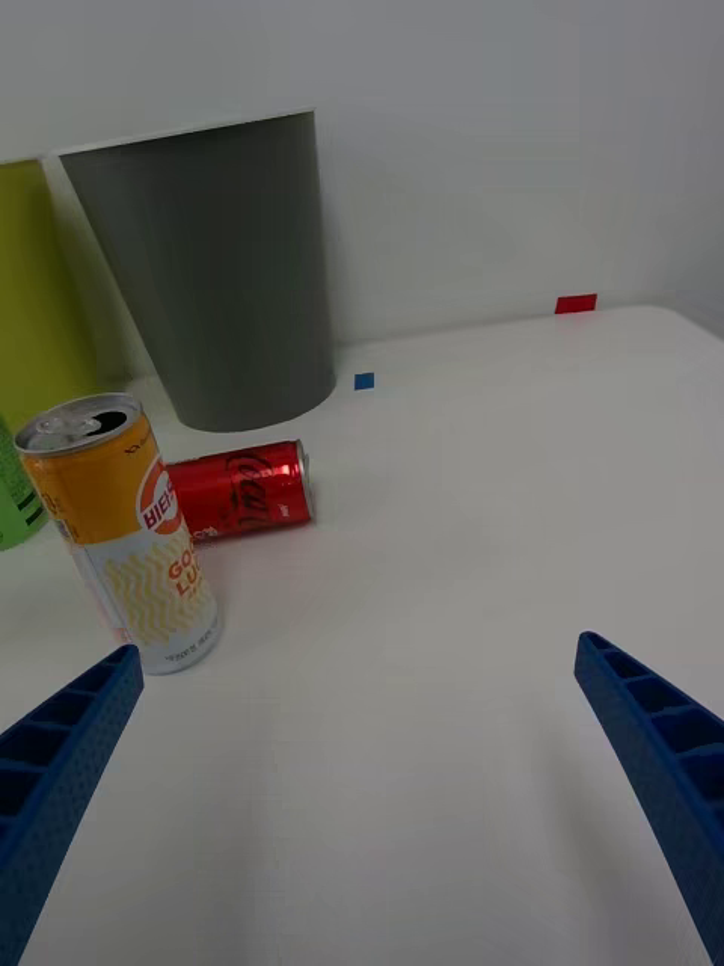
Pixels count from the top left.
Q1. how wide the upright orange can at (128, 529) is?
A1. I'd say 0.049 metres.

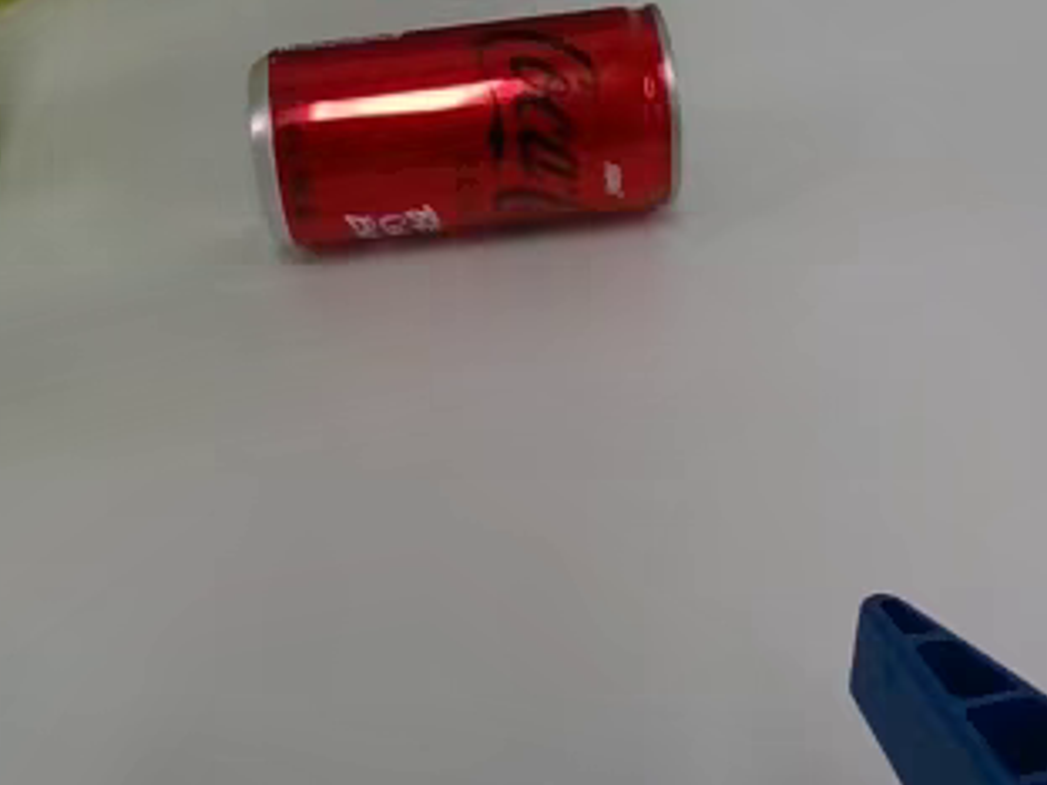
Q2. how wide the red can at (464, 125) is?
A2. I'd say 0.055 metres.

